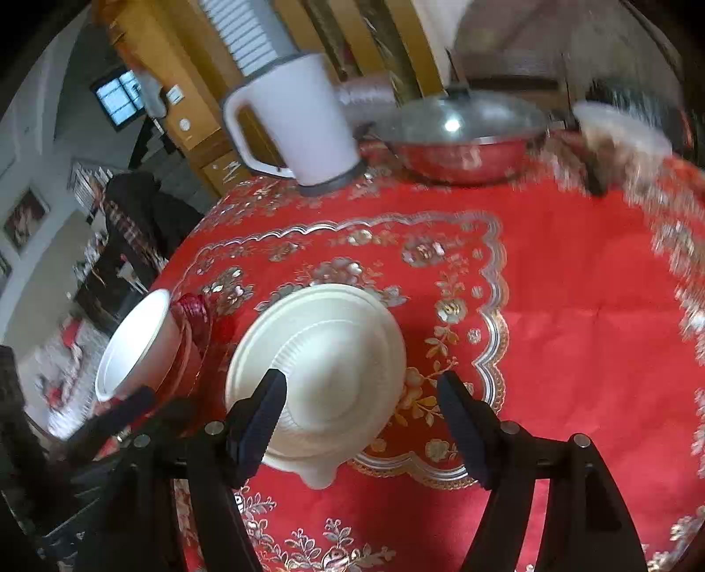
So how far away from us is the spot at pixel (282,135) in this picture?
About 34.3 cm
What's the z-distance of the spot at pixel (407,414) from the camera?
About 17.6 cm
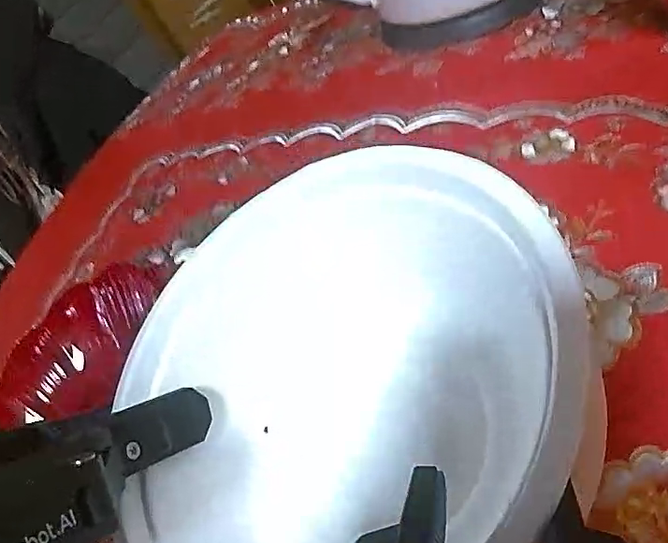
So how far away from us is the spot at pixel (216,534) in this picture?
About 16.0 cm
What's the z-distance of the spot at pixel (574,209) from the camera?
About 22.9 cm
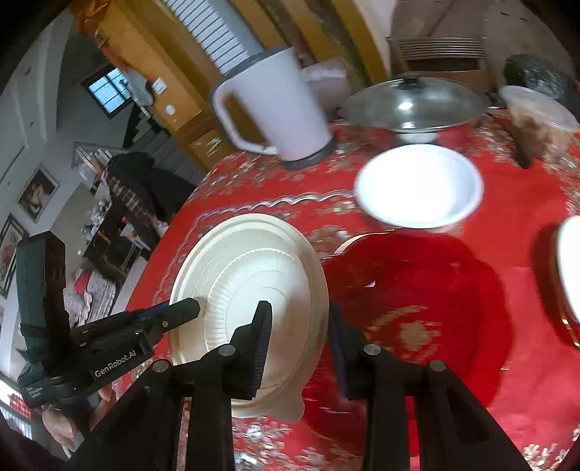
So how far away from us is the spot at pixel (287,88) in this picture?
About 32.2 cm
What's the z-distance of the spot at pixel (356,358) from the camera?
About 7.5 cm
